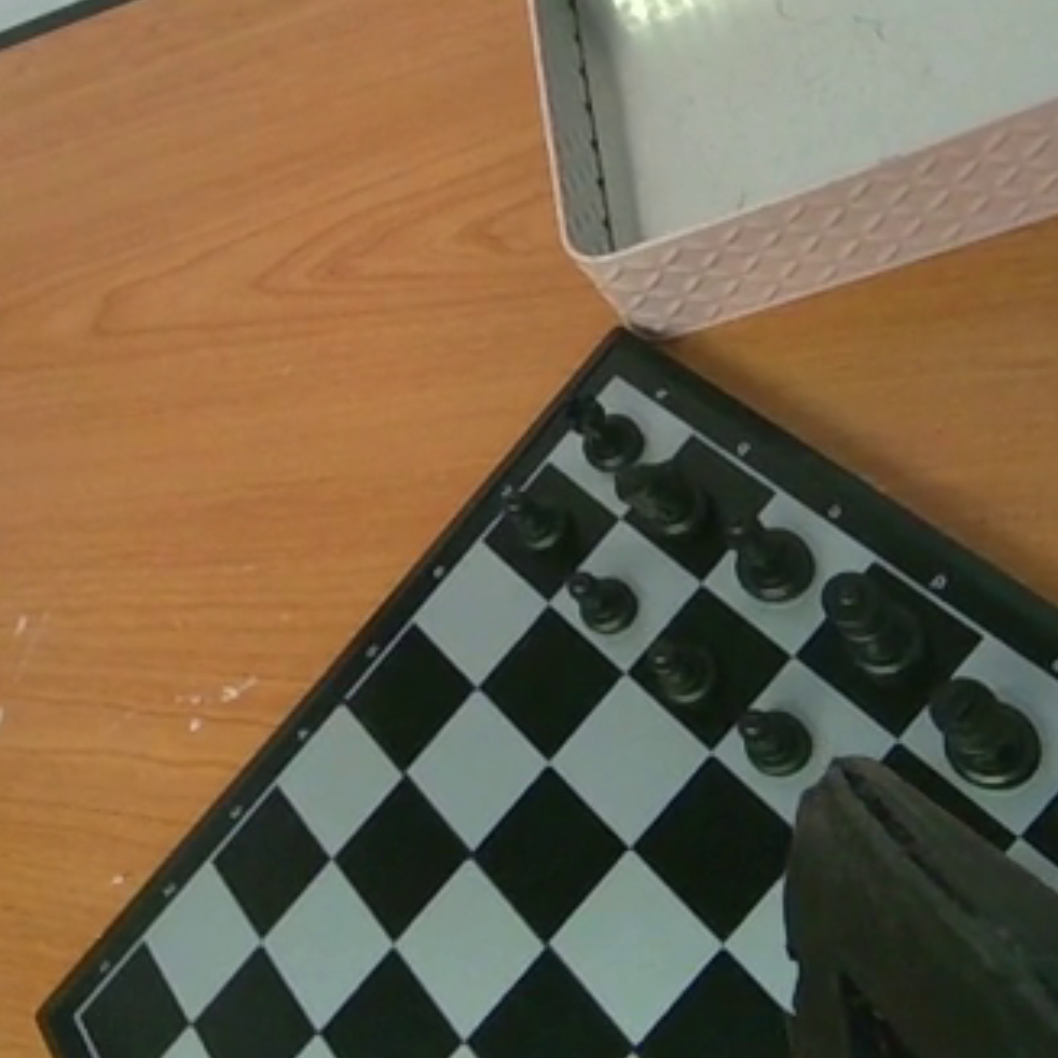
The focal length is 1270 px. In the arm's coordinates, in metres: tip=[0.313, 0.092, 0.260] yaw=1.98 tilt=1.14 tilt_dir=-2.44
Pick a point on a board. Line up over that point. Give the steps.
Board: at (477, 910)
Going straight down, the gripper lands at: (988, 1040)
Gap right in the image ≈ -0.115 m
Gap up in the image ≈ 0.035 m
Image right, in the arm's axes = (cos(yaw), sin(yaw)) = (cos(1.98), sin(1.98)) = (-0.398, 0.917)
Image up, in the arm's axes = (-sin(yaw), cos(yaw)) = (-0.917, -0.398)
Move = gap right · image right + gap up · image up = -0.115 · (-0.398, 0.917) + 0.035 · (-0.917, -0.398) = (0.014, -0.119) m
Target = tip + move = (0.313, 0.092) + (0.014, -0.119) = (0.327, -0.027) m
Distance to move = √(0.014² + (-0.119)²) = 0.120 m
Already lined up (within 0.02 m)? 0.120 ≥ 0.02, so no
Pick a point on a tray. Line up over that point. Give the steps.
Tray: at (871, 14)
Going straight down, the gripper lands at: (988, 1040)
Gap right in the image ≈ 0.038 m, after correcting for the viewing angle (in raw pixels, the point is left of the landing spot)
Gap up in the image ≈ 0.289 m
Image right, in the arm's axes = (cos(yaw), sin(yaw)) = (cos(1.98), sin(1.98)) = (-0.398, 0.917)
Image up, in the arm's axes = (-sin(yaw), cos(yaw)) = (-0.917, -0.398)
Move = gap right · image right + gap up · image up = 0.038 · (-0.398, 0.917) + 0.289 · (-0.917, -0.398) = (-0.280, -0.080) m
Target = tip + move = (0.313, 0.092) + (-0.280, -0.080) = (0.033, 0.012) m
Distance to move = √((-0.280)² + (-0.080)²) = 0.291 m
Already lined up (within 0.02 m)? 0.291 ≥ 0.02, so no
